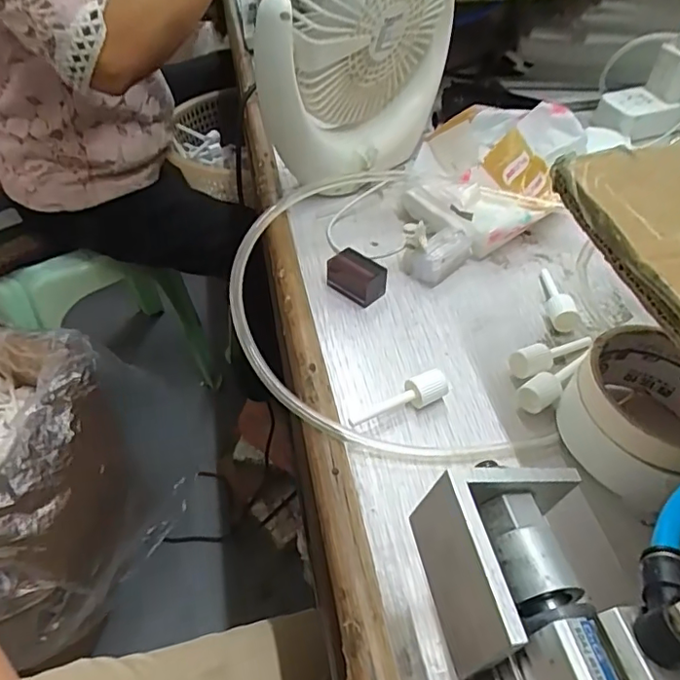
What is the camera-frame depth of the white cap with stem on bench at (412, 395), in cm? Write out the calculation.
Edge pixels: (351, 426), (446, 378)
Physical span across the view: about 6.3 cm
Apparent span = sqrt((446 - 351)^2 + (426 - 378)^2) = 106 px
Focal length: about 560 px
Depth = focal length * physical span / apparent span = 560 * 6.3 / 106 = 33.3 cm
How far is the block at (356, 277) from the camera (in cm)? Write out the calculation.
Edge pixels: (327, 260), (383, 295)
Physical span across the view: about 4.8 cm
Apparent span = sqrt((383 - 327)^2 + (295 - 260)^2) = 66 px
Depth = focal length * physical span / apparent span = 560 * 4.8 / 66 = 40.7 cm
